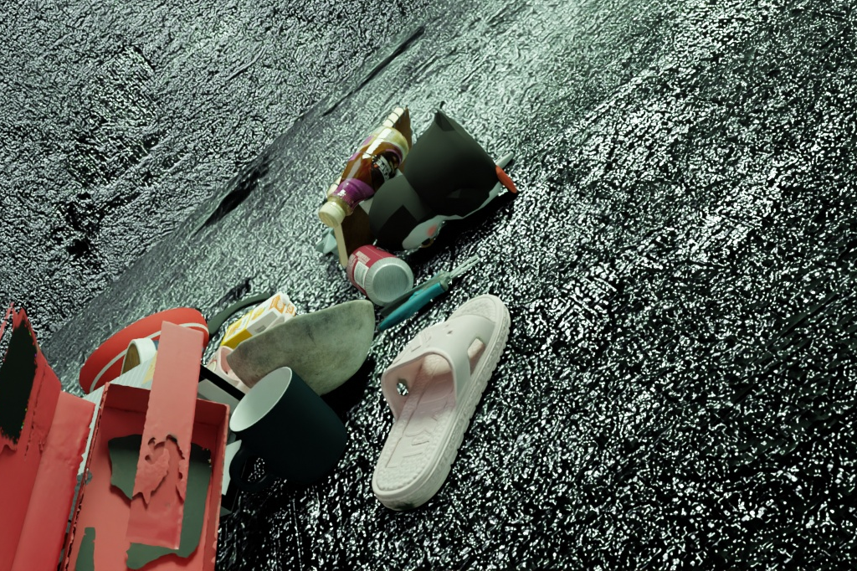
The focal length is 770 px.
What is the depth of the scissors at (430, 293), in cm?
91.3
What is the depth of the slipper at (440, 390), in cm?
70.3
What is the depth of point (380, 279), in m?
0.969
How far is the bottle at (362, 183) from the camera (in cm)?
105.4
